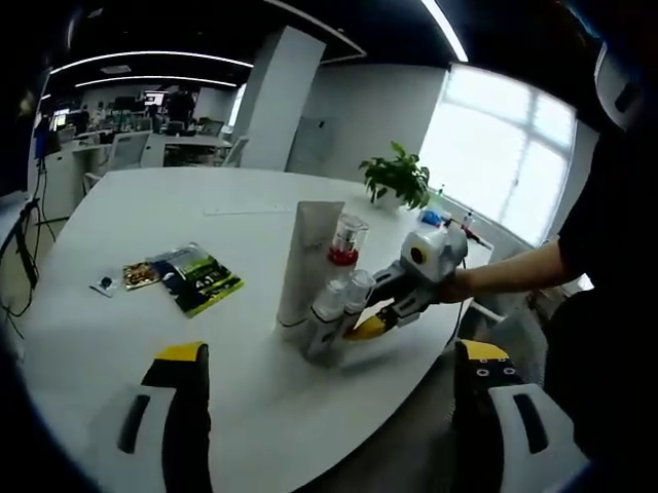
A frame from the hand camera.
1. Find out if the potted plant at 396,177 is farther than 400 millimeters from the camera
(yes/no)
yes
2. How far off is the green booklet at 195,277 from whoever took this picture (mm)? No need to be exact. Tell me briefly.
301 millimeters or so.
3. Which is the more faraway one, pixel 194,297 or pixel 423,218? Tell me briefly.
pixel 423,218
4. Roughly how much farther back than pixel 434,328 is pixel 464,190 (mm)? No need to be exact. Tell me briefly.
1688 millimeters.
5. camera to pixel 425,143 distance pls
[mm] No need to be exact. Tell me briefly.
Close to 2284 millimeters.
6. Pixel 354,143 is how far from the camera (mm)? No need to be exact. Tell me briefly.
I'd say 2911 millimeters.
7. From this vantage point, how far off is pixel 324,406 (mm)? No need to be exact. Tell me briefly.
Its depth is about 198 millimeters.
